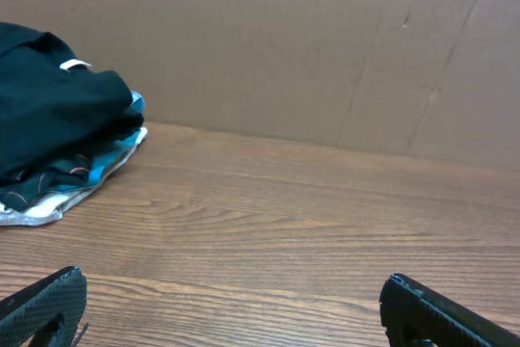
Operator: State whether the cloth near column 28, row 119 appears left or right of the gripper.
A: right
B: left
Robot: B
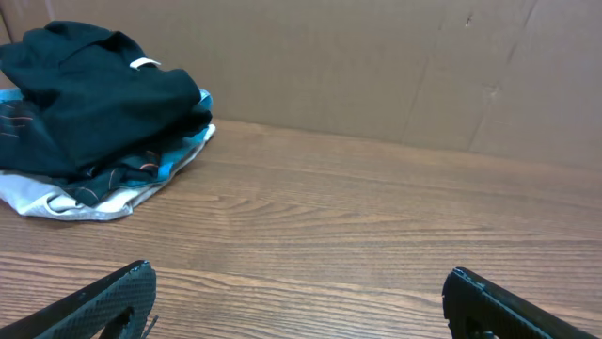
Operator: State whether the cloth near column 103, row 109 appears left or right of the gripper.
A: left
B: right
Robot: A
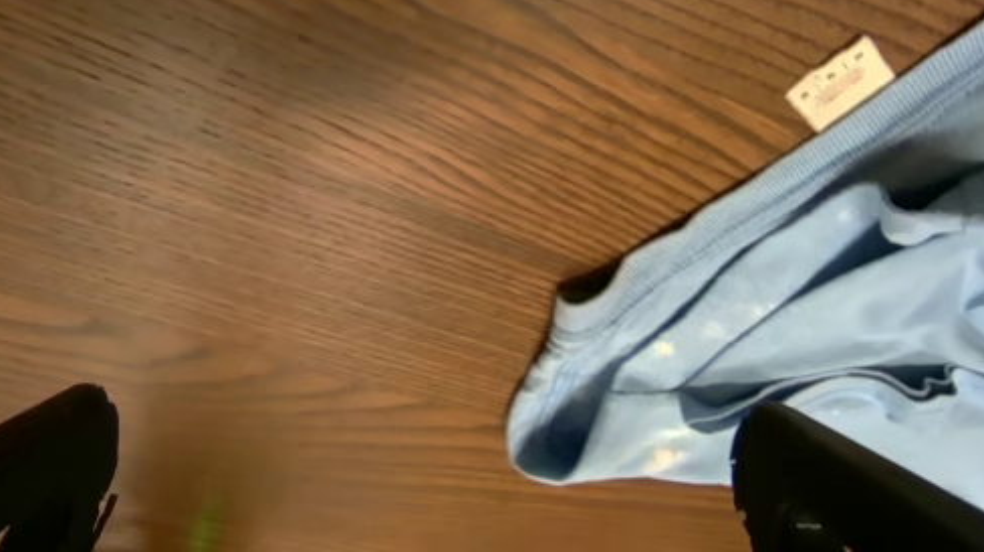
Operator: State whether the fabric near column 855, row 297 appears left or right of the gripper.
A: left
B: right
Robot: B
